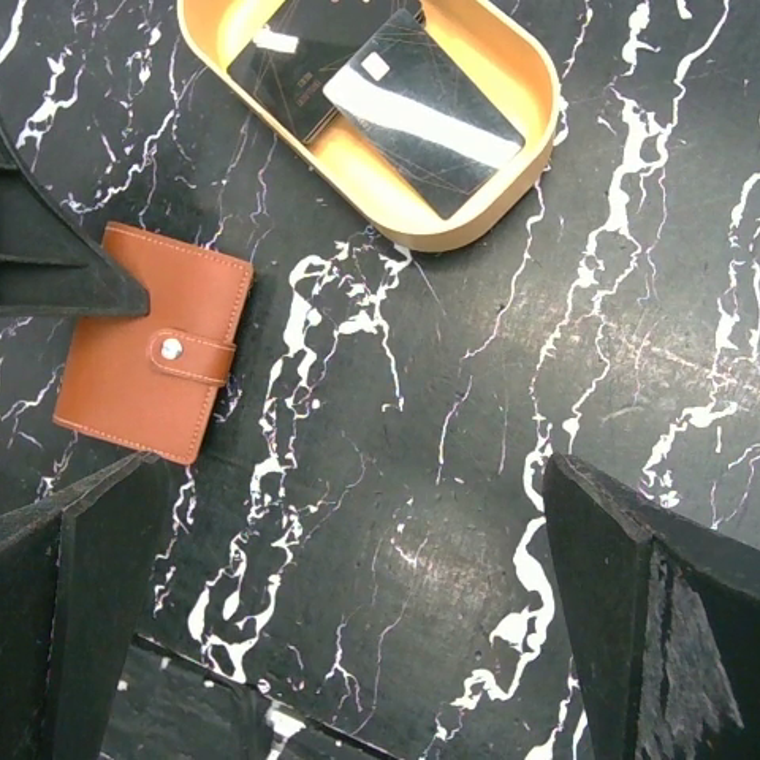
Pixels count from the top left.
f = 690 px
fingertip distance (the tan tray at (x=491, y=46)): 25 cm
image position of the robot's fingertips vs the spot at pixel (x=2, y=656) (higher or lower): Higher
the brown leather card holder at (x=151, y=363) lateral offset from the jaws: Left: 11 cm
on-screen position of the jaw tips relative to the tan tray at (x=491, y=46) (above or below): Below
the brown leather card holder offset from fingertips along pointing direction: 14 cm
